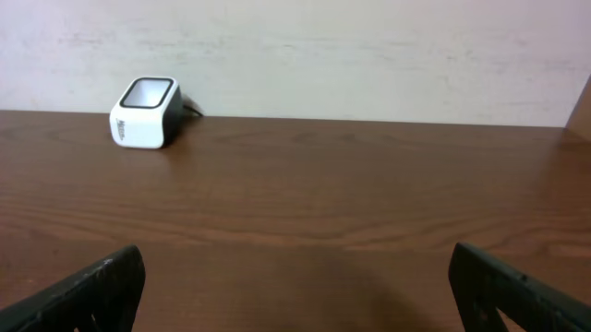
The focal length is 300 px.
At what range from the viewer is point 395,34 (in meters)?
0.518

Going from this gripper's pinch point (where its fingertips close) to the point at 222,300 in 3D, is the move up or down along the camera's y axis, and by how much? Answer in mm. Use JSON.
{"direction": "down", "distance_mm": 83}

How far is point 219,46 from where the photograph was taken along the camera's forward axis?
538mm

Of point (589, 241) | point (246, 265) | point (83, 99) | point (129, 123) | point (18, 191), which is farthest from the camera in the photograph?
point (83, 99)

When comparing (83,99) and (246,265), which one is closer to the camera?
(246,265)

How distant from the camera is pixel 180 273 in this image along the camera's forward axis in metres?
0.282

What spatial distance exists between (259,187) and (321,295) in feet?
0.578

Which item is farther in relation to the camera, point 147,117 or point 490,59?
point 490,59

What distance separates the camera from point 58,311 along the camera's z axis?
61 mm

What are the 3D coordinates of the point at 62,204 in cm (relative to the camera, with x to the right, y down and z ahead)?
(-28.2, 4.8, 36.3)

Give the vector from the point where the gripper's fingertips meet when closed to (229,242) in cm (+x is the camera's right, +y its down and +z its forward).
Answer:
(-6.7, 4.7, 22.2)

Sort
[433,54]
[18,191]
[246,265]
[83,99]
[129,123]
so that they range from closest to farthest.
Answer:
[246,265]
[18,191]
[129,123]
[433,54]
[83,99]

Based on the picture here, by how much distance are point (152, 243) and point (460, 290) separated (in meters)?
0.301

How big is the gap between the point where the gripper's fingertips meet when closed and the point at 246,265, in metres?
0.212

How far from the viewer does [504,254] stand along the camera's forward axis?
0.309m

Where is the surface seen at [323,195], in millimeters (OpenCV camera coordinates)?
(40, 39, 390)

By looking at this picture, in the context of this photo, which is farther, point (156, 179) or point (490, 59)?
point (490, 59)

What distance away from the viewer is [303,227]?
33.9 cm

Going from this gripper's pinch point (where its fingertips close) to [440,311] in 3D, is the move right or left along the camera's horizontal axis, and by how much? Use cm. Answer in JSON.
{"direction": "right", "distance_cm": 12.6}

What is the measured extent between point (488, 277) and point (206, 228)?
0.299 meters

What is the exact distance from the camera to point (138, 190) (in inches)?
15.36

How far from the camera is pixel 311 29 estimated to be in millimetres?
518

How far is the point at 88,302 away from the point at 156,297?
0.733ft

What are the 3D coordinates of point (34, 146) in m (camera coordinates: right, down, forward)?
(-0.423, -0.030, 0.485)

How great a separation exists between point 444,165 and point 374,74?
8.26 inches

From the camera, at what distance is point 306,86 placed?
1.865 feet

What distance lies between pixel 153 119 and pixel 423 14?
474 millimetres
